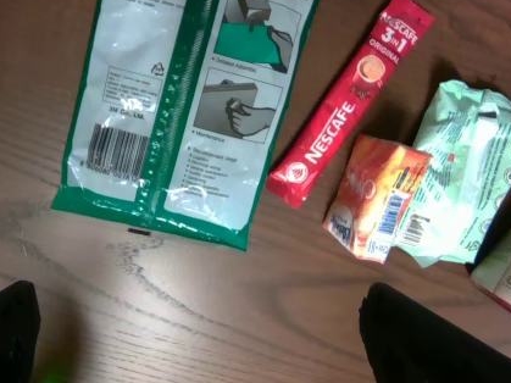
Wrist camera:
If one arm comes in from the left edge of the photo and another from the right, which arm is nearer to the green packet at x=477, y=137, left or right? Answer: right
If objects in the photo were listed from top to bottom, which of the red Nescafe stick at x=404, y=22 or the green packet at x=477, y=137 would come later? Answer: the green packet
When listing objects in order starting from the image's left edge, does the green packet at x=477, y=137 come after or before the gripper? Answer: after
